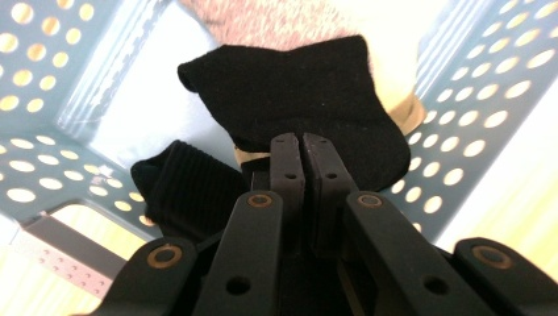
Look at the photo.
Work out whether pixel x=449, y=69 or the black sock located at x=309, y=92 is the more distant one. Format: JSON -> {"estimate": "pixel x=449, y=69"}
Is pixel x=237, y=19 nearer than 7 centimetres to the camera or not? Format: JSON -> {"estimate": false}
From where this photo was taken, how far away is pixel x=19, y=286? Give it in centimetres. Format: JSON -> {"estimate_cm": 20.0}
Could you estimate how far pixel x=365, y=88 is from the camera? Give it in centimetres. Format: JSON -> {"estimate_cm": 13.9}
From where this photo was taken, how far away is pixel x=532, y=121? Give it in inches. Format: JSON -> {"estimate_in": 4.4}
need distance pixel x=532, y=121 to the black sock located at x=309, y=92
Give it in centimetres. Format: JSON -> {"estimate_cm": 9.0}
